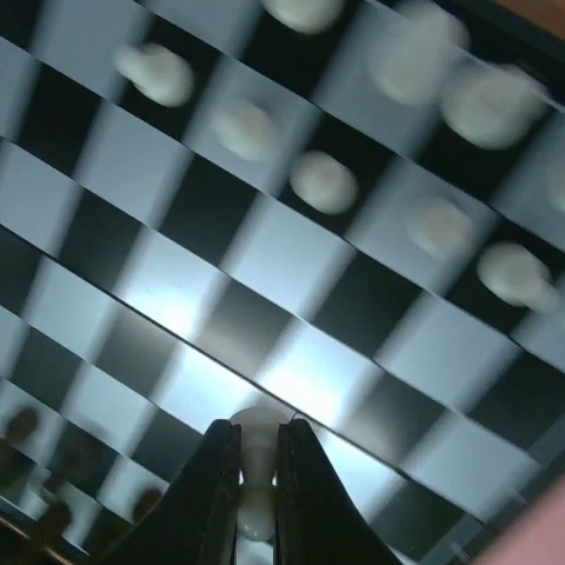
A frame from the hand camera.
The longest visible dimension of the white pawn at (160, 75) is 0.03 metres.
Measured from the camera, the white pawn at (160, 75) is 0.14 metres away.
